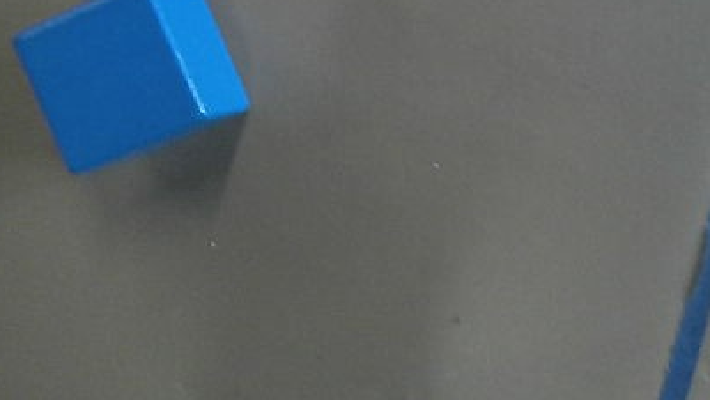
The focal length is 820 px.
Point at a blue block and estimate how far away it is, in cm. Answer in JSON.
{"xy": [130, 71], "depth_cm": 26.1}
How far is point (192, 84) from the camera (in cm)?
26.2
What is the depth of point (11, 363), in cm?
31.8
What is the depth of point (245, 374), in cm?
31.3
